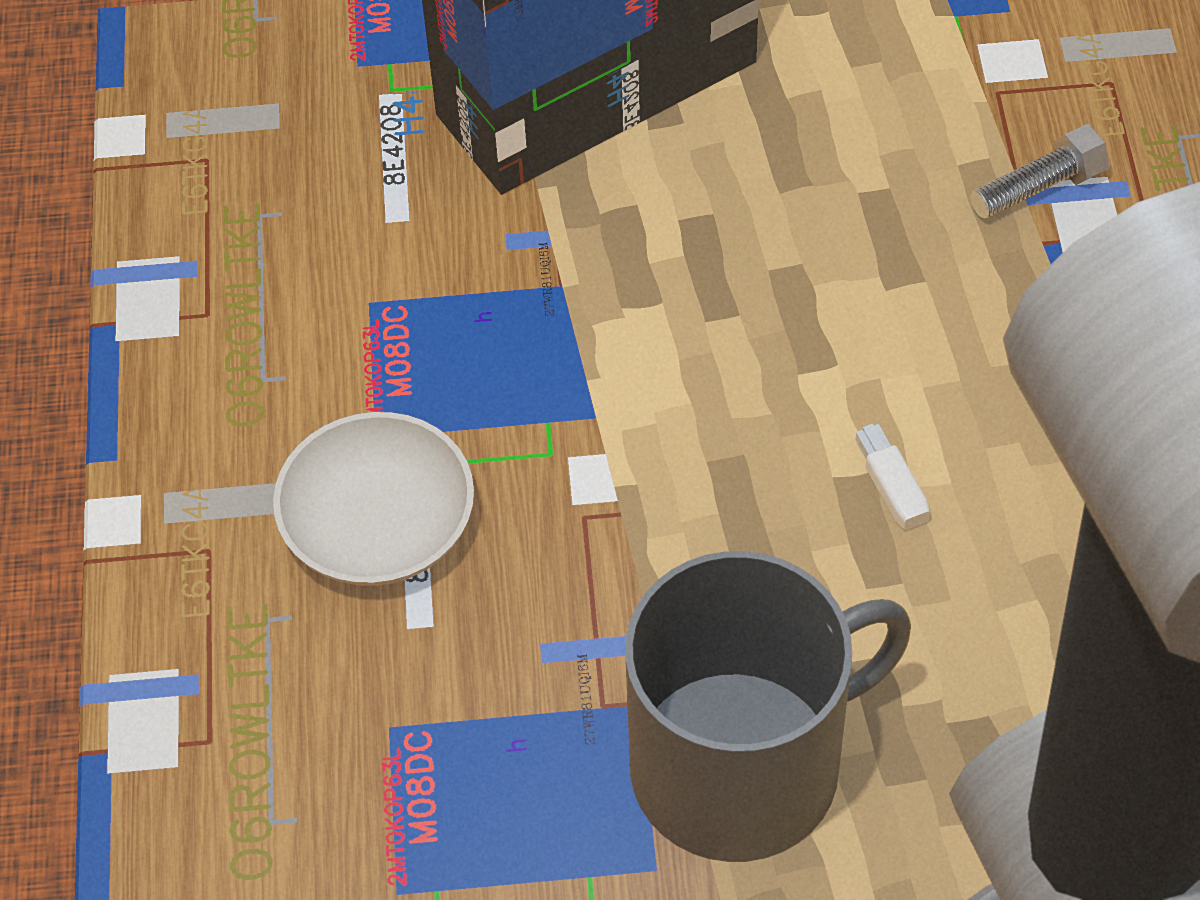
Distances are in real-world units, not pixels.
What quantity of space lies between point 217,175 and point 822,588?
437 millimetres

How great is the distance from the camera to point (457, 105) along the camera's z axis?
1292 mm

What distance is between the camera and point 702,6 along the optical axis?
1282 mm

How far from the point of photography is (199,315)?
1.267 meters

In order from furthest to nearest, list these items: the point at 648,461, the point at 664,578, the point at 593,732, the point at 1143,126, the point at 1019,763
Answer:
the point at 1143,126 → the point at 648,461 → the point at 593,732 → the point at 664,578 → the point at 1019,763

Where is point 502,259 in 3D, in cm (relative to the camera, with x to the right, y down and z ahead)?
(-4.9, -9.5, 128.1)

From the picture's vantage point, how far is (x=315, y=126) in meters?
1.331

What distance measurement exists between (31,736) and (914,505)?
860 millimetres

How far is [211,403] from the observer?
1.238 meters

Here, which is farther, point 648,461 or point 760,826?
point 648,461

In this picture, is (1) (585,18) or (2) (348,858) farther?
(1) (585,18)

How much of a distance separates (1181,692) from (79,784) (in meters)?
0.565

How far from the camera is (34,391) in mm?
1983

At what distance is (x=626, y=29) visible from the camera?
1260mm

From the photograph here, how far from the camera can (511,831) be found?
3.650 ft

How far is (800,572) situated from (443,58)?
1.198 ft

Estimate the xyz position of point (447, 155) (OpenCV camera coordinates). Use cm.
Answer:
(-7.8, -15.1, 131.8)
